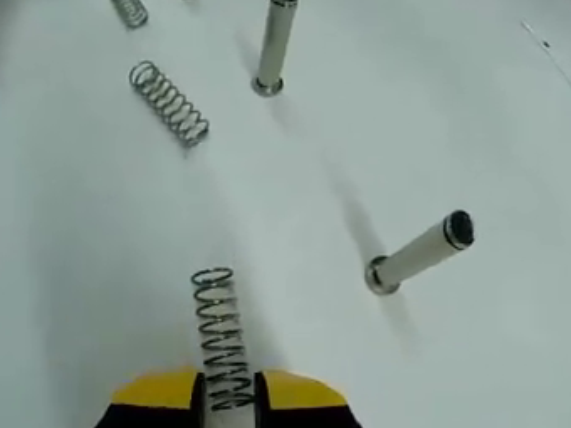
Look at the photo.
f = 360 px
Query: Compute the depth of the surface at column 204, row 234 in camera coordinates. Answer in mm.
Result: 139 mm.
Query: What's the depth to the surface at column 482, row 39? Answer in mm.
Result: 263 mm.
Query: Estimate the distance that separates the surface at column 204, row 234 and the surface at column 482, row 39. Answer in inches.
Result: 11.9 in.
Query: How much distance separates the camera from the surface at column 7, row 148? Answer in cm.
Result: 13.7 cm.
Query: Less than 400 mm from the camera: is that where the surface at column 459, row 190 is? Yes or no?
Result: Yes.
